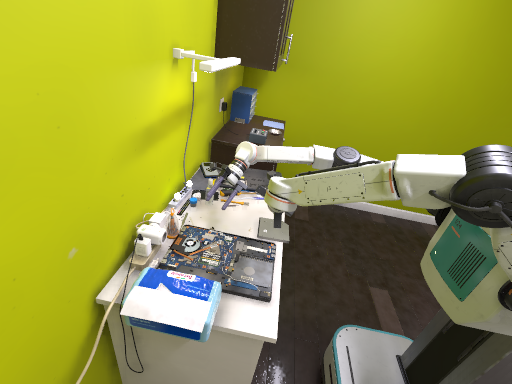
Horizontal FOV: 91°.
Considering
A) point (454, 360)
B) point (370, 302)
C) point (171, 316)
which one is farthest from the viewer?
point (370, 302)

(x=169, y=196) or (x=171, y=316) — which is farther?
(x=169, y=196)

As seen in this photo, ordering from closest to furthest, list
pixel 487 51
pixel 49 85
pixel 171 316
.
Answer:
pixel 49 85 < pixel 171 316 < pixel 487 51

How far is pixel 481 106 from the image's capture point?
7.199 feet

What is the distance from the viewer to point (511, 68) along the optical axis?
2035 millimetres

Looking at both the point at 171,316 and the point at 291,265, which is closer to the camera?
the point at 171,316

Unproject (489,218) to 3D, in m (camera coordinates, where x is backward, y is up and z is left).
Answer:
(-0.391, -0.041, -0.360)

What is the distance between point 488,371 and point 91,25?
1393 mm

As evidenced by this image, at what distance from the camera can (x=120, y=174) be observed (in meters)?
0.723

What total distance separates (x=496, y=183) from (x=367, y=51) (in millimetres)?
2177

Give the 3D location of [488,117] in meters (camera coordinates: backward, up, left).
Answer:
(-2.229, 0.655, -2.045)

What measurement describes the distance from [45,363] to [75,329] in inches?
3.53

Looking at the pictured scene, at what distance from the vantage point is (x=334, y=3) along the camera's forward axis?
78.04 inches

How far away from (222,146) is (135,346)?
1.140 m

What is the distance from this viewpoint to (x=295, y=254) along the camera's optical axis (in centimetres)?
206.2

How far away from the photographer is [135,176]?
0.807 metres

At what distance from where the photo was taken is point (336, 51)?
213.7 cm

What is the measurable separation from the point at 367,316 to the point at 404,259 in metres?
0.826

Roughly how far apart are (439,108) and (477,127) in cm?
40.1

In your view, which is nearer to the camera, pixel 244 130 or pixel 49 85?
pixel 49 85

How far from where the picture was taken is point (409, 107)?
7.457 feet

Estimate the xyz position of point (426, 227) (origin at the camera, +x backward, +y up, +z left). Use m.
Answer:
(-2.735, -0.383, -1.840)

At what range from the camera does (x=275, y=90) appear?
2352 mm
